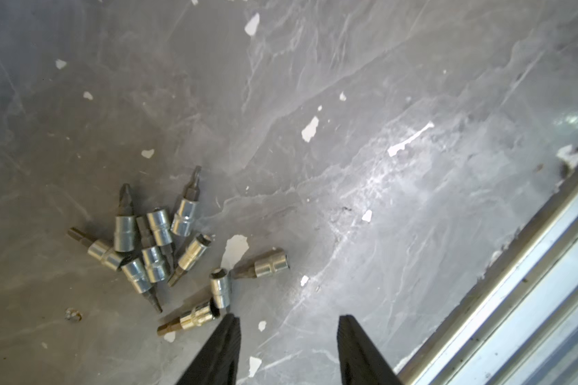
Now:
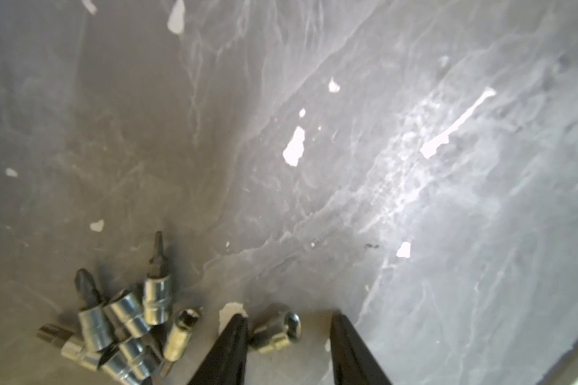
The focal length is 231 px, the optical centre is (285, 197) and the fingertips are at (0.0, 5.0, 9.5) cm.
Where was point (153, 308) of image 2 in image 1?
[182, 222]
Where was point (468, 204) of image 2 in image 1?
[410, 192]
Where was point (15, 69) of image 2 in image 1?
[121, 23]
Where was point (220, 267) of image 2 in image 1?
[237, 204]
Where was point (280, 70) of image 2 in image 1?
[311, 77]
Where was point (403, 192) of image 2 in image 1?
[372, 175]
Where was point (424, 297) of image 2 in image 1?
[374, 253]
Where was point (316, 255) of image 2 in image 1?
[308, 208]
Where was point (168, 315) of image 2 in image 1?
[190, 232]
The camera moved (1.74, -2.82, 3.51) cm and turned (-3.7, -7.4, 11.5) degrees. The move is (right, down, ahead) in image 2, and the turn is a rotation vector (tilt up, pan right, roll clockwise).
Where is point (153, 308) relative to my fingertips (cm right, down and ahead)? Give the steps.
Same point in image 1: (182, 222)
Lens distortion: small
With the camera's turn undone = (182, 222) rotated by (3.7, 7.4, -11.5) degrees = (222, 222)
Disparity in y = 222 − 308 = -86 px
Pixels from centre = 222 − 197 = 25 px
Depth = (focal length × move down − pixels from centre × move ahead) ÷ disparity = (231 × (-2.82) − 25 × 3.51) ÷ (-86) = (-651.42 − 87.75) ÷ (-86) = -739.17 ÷ (-86) = 8.6 cm
Right of the camera ≈ -5.0 cm
Down from the camera ≈ 3.9 cm
Offset = (right, down, depth) − fingertips = (-5.0, 3.9, 8.6) − (0.0, 5.0, 9.5) = (-5.0, -1.1, -0.9) cm
If I closed now, would that point be between the fingertips? maybe
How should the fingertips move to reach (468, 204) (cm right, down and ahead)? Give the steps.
Same point in image 1: (410, 192)
Lens distortion: small
With the camera's turn undone = (410, 192) rotated by (3.7, 7.4, -11.5) degrees = (447, 146)
Disparity in y = 146 − 204 = -58 px
Pixels from centre = 146 − 197 = -51 px
Depth = (focal length × move down − pixels from centre × move ahead) ÷ disparity = (231 × (-2.82) − (-51) × 3.51) ÷ (-58) = (-651.42 − (-179.01)) ÷ (-58) = -472.41 ÷ (-58) = 8.1 cm
Right of the camera = (x − centre x) × depth ÷ focal length = (468 − 285) × 8.1 ÷ 231 = 6.4 cm
Down from the camera = (y − centre y) × depth ÷ focal length = (204 − 197) × 8.1 ÷ 231 = 0.2 cm
Offset = (right, down, depth) − fingertips = (6.4, 0.2, 8.1) − (0.0, 5.0, 9.5) = (6.4, -4.8, -1.4) cm
If I closed now, would that point be between the fingertips? no
